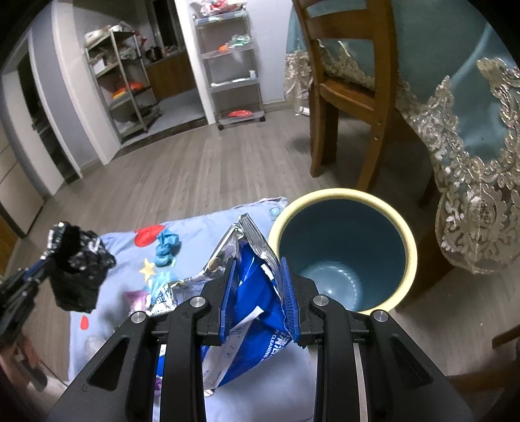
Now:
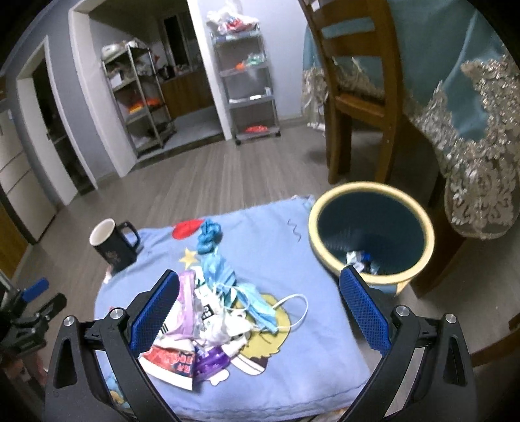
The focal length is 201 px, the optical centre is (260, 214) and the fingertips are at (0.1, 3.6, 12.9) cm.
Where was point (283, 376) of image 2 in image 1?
[231, 401]
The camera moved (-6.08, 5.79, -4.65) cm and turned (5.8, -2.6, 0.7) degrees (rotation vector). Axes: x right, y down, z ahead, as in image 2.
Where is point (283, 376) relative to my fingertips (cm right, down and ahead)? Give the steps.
Match in image 1: (231, 401)
Lens distortion: too large to triangulate
Depth ≈ 20.4 cm
Right of the camera ≈ 3.1 cm
Down from the camera ≈ 22.0 cm
From the fingertips = (right, down, depth) - fingertips = (3.1, 22.0, 20.4) - (0.1, 3.6, 12.9) = (3.0, 18.4, 7.5) cm
Would closing now pinch that exact spot? no
